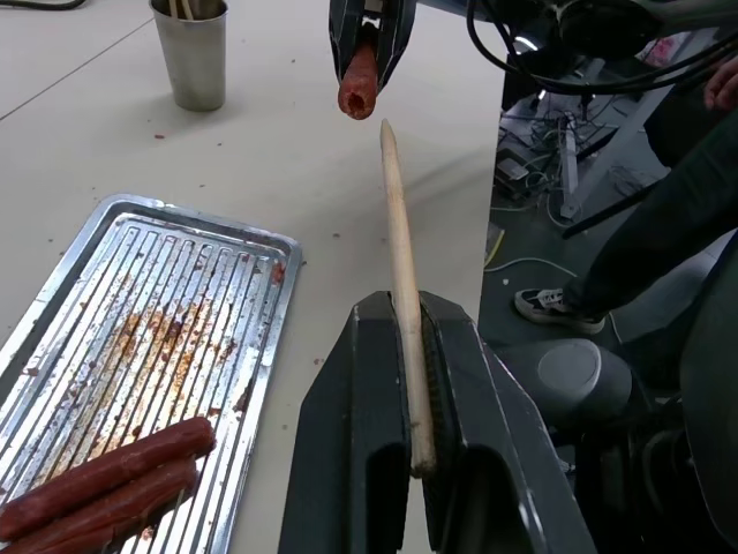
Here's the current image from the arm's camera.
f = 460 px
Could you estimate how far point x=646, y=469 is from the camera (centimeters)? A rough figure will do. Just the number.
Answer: 33
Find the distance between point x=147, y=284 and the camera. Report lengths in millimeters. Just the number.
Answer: 288
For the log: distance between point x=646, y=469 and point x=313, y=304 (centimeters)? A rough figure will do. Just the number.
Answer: 28
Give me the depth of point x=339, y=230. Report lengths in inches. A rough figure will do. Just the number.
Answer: 14
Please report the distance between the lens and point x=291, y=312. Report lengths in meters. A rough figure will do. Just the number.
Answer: 0.30
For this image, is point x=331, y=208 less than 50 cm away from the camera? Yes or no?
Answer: yes
